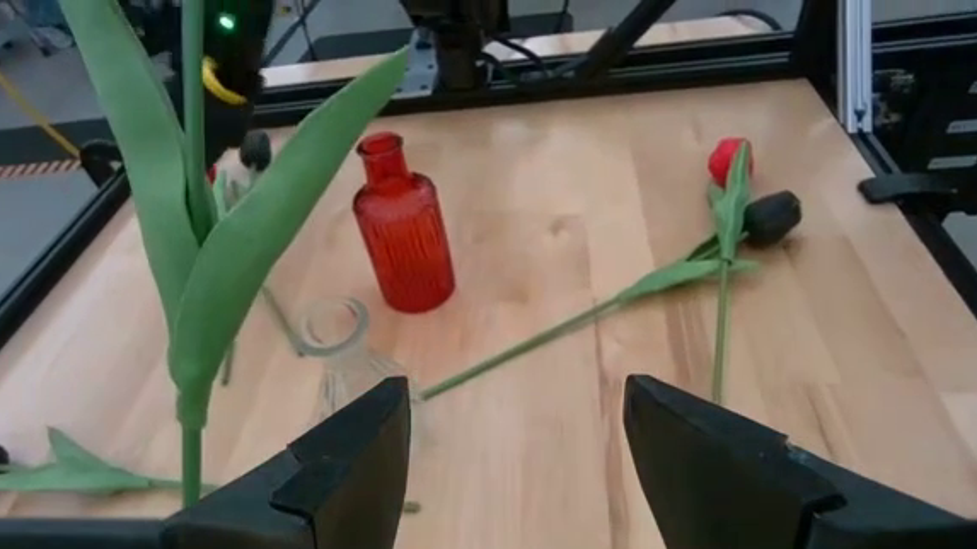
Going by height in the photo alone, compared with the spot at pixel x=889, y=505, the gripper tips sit higher.
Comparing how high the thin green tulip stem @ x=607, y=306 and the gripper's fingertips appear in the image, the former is higher.
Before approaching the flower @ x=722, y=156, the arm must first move 7.9 in to the right and 0.9 in up.
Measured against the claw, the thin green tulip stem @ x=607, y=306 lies right.
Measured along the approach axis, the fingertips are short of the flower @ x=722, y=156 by 14.6 in.
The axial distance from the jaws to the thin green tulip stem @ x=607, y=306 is 10.7 in.
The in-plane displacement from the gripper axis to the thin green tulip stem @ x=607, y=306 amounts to 3.6 in to the right and 2.9 in down.
